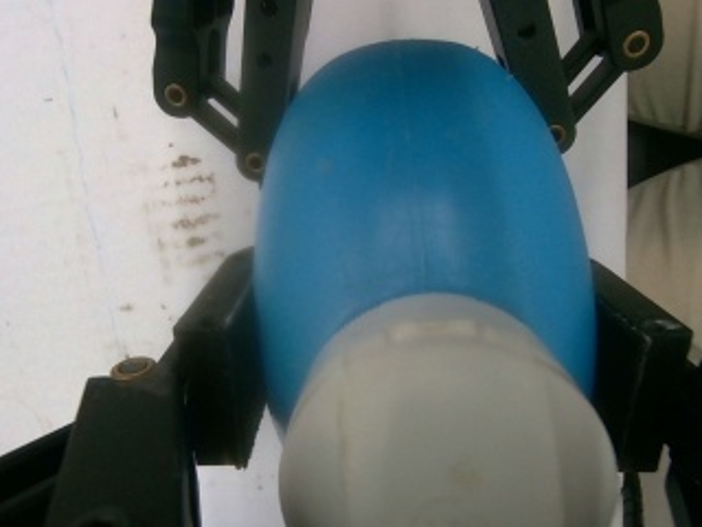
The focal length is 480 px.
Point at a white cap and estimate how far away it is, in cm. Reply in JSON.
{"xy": [446, 433], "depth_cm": 5.3}
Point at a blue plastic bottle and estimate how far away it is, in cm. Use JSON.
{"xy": [420, 203], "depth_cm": 7.2}
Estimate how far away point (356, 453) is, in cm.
5.3
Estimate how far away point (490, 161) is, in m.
0.075
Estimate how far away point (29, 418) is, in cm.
30.0
